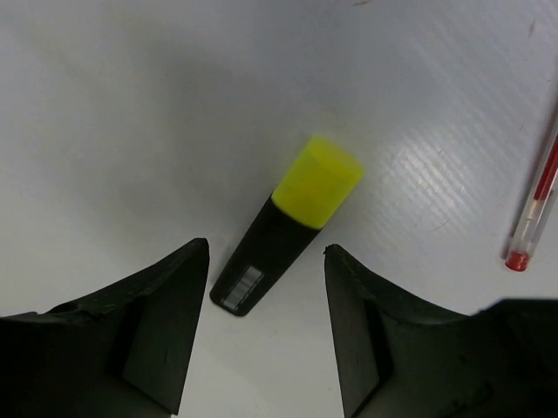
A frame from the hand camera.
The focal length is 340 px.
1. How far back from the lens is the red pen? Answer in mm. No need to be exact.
145 mm.
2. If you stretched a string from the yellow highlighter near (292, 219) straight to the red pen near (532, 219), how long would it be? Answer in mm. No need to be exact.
103 mm.
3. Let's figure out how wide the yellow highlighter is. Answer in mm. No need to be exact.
26 mm.
